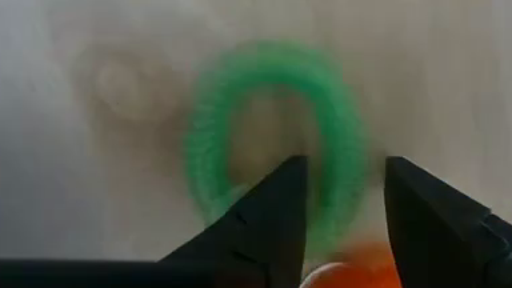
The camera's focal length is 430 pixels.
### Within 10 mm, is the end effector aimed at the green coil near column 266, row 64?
No

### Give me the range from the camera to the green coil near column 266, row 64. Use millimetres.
Approx. 101 mm

